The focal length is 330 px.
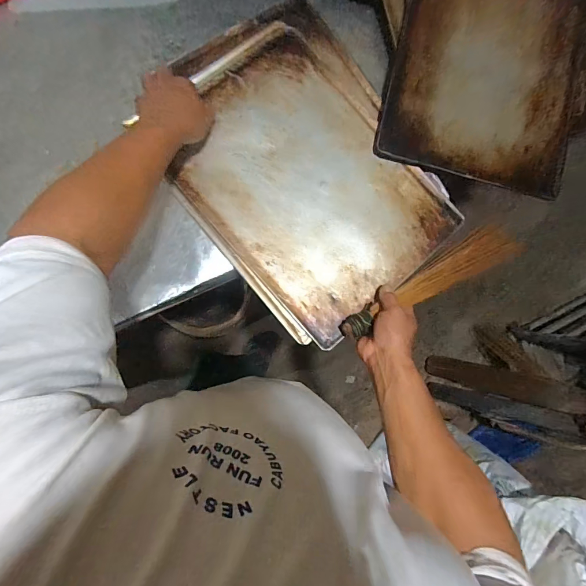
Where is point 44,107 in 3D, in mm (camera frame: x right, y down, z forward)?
(-387, -288, 520)

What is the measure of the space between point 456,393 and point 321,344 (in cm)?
114.9

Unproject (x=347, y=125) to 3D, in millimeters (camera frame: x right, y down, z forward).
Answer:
(93, -287, 571)

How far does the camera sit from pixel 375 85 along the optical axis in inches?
23.49

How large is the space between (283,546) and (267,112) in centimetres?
57.7

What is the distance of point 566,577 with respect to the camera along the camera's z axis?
81.0 cm

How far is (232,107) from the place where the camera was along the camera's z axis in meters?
0.547

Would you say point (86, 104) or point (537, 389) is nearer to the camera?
point (86, 104)

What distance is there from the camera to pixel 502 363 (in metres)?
1.388

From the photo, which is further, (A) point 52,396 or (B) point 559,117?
(B) point 559,117

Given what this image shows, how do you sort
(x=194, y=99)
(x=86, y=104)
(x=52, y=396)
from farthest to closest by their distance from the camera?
1. (x=86, y=104)
2. (x=194, y=99)
3. (x=52, y=396)

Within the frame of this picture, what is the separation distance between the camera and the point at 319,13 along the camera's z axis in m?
0.585

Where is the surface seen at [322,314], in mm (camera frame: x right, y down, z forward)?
(46, 33, 525)

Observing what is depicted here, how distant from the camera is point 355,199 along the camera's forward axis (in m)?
0.556

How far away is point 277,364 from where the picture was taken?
1.365 m

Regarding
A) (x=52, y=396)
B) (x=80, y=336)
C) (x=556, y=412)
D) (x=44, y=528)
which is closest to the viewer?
(x=44, y=528)

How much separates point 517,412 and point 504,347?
304 millimetres

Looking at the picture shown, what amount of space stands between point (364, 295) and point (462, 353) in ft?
3.800

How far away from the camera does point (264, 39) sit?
0.570 meters

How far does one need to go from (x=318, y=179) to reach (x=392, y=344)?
29.4 cm

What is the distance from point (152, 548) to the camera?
0.140 metres

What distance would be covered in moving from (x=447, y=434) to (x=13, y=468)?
40.8 centimetres
